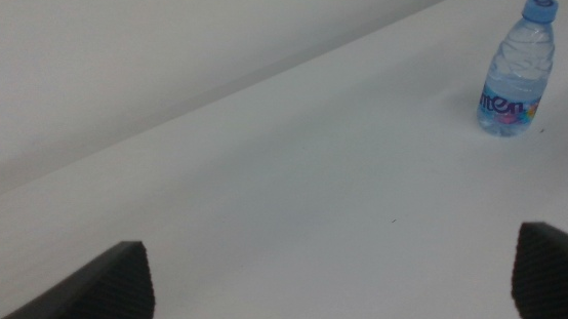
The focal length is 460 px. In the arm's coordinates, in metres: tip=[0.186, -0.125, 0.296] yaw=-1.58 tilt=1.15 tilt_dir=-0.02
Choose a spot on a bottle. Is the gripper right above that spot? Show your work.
Bottle: pixel (515, 69)
Where the gripper would land: below the picture
Gap right in the picture ≈ 0.215 m
Gap up in the picture ≈ 0.342 m
Picture right, in the arm's axes = (cos(yaw), sin(yaw)) = (cos(-1.58), sin(-1.58)) = (-0.009, -1.000)
Picture up, in the arm's axes = (-sin(yaw), cos(yaw)) = (1.000, -0.009)
Move = gap right × picture right + gap up × picture up = 0.215 × (-0.009, -1.000) + 0.342 × (1.000, -0.009) = (0.340, -0.218) m
Target = tip + move = (0.186, -0.125) + (0.340, -0.218) = (0.526, -0.343) m
Length of the move = √(0.340² + (-0.218)²) = 0.404 m
Lined up (within 0.02 m)? 0.404 ≥ 0.02, so no
